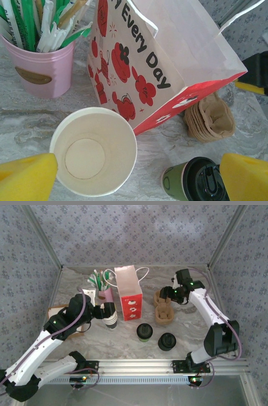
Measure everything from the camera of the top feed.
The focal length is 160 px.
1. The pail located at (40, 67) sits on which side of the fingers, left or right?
Left
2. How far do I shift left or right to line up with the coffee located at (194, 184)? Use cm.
Right 9.6cm
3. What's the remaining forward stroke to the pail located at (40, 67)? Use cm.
18.2cm
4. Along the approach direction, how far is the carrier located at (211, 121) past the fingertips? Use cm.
30.8cm
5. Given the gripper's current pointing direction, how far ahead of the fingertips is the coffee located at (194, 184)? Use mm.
118mm
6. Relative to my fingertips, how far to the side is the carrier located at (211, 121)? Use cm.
Right 19.9cm
